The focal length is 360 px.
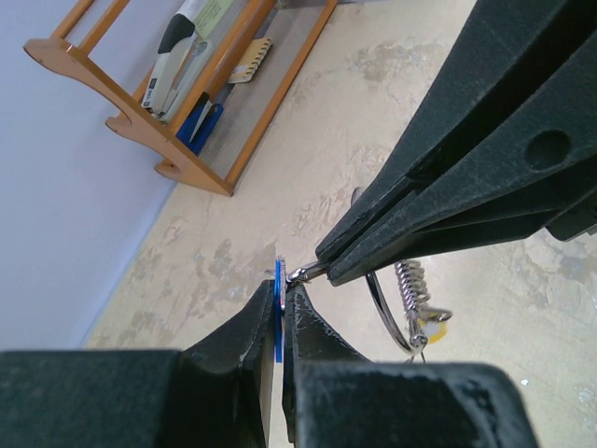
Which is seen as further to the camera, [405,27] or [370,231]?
[405,27]

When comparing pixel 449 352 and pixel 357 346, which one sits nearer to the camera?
pixel 449 352

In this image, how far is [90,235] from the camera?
0.618 meters

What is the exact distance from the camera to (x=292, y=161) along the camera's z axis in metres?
0.581

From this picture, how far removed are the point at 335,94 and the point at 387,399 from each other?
61.9 cm

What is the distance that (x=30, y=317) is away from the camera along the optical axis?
0.574m

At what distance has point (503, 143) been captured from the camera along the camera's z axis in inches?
3.37

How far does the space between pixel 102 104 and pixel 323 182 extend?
0.383 m

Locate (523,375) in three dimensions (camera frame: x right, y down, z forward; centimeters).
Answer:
(21.0, 14.1, 34.1)

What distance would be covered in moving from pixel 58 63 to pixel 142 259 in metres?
0.339

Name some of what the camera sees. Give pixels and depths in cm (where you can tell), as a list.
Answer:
- small coil spring [410, 281]: 17.3 cm
- yellow-headed key [431, 327]
- blue-headed key [278, 322]: 9.7 cm
- keyring [381, 309]

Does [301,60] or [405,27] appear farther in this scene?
[301,60]

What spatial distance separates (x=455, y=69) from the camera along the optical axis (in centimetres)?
9.2

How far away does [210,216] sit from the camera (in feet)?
2.006

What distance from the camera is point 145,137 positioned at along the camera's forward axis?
1.674 ft

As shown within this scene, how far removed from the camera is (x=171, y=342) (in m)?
0.538

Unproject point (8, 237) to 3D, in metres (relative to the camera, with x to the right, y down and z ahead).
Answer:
(-0.432, 0.015, 0.527)

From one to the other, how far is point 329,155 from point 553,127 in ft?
1.589
